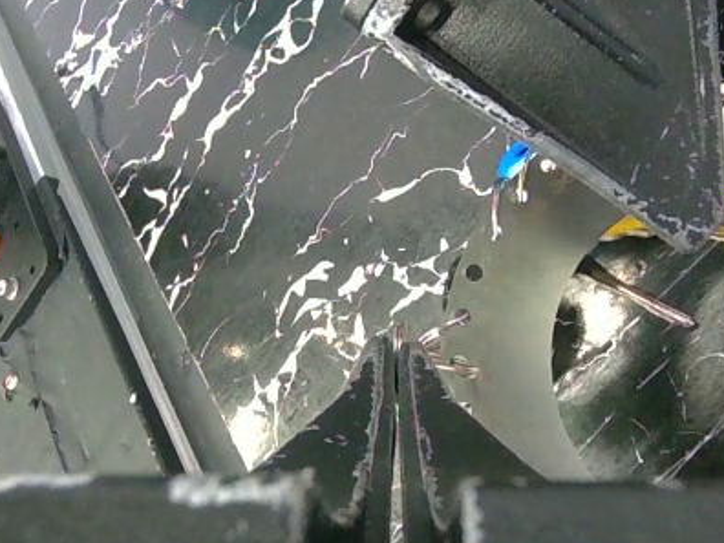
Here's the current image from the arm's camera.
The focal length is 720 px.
the surface at 220,202 depth (from camera) ... 0.339 m.
the surface at 212,92 vs the surface at 88,150 farther ... The surface at 88,150.
camera range to the surface at 511,467 ... 0.084 m.
distance between the surface at 432,11 and the surface at 220,202 ... 0.222 m.
extra depth of the surface at 63,333 over the surface at 432,11 ... 0.269 m.
